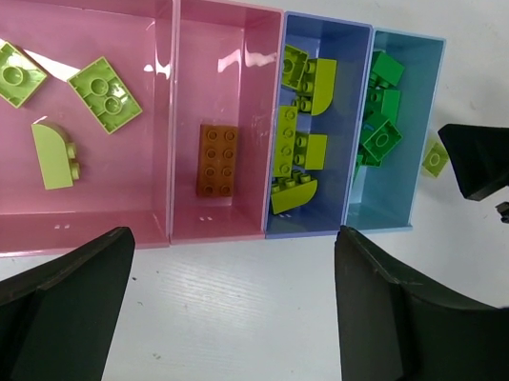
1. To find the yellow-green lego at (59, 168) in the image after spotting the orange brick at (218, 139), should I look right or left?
Left.
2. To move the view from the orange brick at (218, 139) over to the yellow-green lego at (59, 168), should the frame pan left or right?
Left.
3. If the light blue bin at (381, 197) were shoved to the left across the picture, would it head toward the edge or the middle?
The middle.
